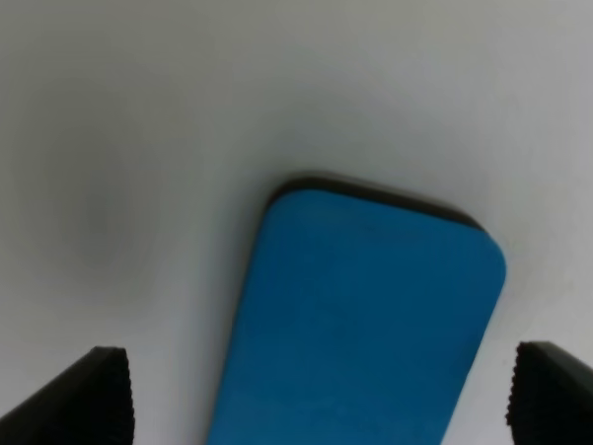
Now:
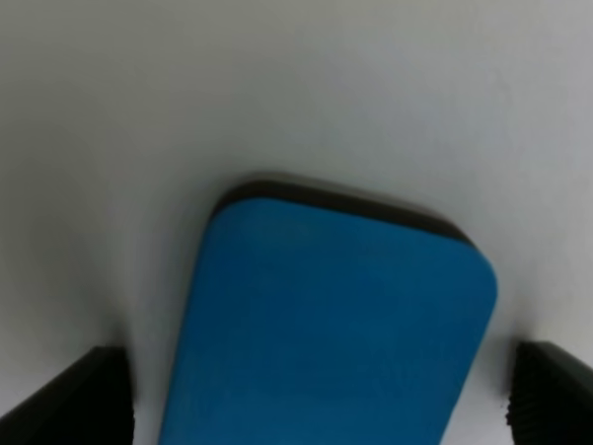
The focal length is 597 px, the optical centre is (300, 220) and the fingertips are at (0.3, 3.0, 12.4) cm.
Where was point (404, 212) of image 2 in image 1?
[428, 206]
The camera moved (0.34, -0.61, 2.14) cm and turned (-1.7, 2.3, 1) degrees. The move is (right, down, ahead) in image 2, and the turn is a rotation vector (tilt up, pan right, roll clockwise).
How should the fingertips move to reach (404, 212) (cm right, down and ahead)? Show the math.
Match in image 1: (428, 206)
Lens distortion: small
Without the rotation = (428, 206) rotated by (1.7, -2.3, -1) degrees = (403, 186)
Disparity in y = 186 - 212 = -26 px
Pixels from centre = 186 - 220 = -34 px
Depth = (focal length * move down - pixels from centre * move ahead) / disparity = (597 * (-0.61) - (-34) * 2.14) / (-26) = (-364.17 - (-72.76)) / (-26) = -291.41 / (-26) = 11.2 cm
Right of the camera = (x - centre x) * depth / focal length = (404 - 300) * 11.2 / 597 = 2.0 cm
Down from the camera = (y - centre y) * depth / focal length = (212 - 220) * 11.2 / 597 = -0.2 cm
From the fingertips = (right, down, depth) - fingertips = (2.0, -0.2, 11.2) - (0.3, 3.0, 12.4) = (1.7, -3.2, -1.2) cm
Would the fingertips close on that exact spot? no
